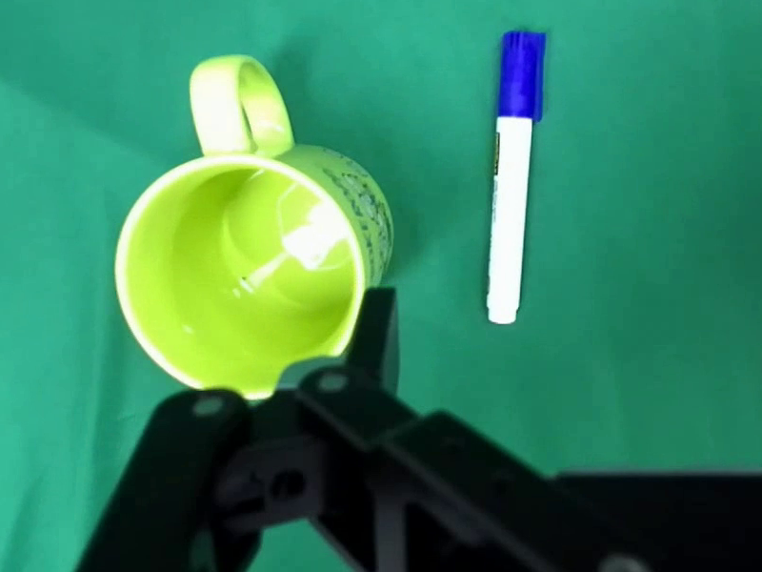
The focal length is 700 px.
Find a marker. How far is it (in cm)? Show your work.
Pixel: (520, 86)
Edge pixels: (502, 323), (525, 33)
Size in pixels = sqrt((525 - 502)**2 + (323 - 33)**2) = 291 px
Actual size ~ 13.1 cm
Distance = focal length * actual size / size in pixels = 700 * 13.1 / 291 = 31.5 cm
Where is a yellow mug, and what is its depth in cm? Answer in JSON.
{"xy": [253, 246], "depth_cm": 32.4}
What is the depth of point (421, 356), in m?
0.341
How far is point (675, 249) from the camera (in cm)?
32.5
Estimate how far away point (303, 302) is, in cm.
32.3
